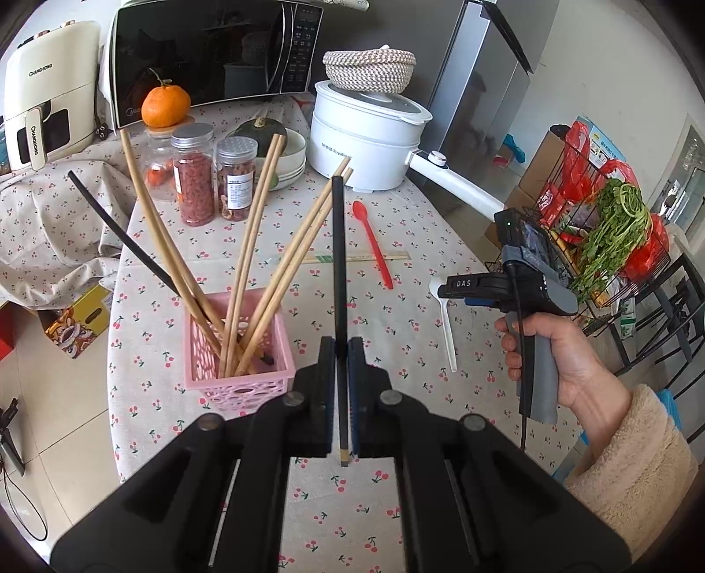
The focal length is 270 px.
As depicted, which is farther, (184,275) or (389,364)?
(389,364)

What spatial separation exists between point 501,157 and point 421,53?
208.7 centimetres

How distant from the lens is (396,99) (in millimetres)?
460

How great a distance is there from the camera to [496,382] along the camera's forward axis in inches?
11.71

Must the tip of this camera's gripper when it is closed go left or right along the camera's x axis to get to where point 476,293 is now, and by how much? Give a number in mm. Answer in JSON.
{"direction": "right", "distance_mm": 131}

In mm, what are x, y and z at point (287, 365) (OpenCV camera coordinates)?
(-36, 59, 172)

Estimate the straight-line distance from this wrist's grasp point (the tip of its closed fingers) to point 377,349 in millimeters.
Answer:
187

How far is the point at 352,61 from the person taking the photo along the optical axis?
35.3 centimetres

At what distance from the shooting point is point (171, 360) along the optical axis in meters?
0.238

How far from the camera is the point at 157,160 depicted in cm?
34.0

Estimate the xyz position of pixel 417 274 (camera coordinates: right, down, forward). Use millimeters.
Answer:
(117, -4, 403)

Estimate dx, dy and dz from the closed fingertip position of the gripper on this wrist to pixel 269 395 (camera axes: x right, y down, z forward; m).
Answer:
(-0.058, 0.063, 0.073)

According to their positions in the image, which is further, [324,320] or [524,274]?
[324,320]

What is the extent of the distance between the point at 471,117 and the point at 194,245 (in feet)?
2.376

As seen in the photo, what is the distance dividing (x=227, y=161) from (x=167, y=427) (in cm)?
31.9

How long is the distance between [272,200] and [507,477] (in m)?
0.460

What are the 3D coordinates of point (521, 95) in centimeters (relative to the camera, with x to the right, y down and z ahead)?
(81.0, -81.3, 79.9)

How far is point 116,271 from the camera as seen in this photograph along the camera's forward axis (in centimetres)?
44.4

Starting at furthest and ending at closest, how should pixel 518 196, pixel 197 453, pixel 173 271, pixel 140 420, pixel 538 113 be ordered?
pixel 538 113 → pixel 518 196 → pixel 140 420 → pixel 173 271 → pixel 197 453

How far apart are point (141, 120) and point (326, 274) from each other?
0.447 m

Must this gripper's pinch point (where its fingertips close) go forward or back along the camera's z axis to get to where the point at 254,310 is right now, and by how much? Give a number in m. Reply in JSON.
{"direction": "forward", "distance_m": 0.084}

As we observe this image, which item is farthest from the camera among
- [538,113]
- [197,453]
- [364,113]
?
[538,113]

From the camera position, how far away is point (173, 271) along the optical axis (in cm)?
15.4

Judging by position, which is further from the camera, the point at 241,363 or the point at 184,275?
the point at 241,363

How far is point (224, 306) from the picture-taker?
0.654 feet

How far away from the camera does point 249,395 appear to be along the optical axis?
19.3cm

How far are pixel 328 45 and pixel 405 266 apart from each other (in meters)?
0.616
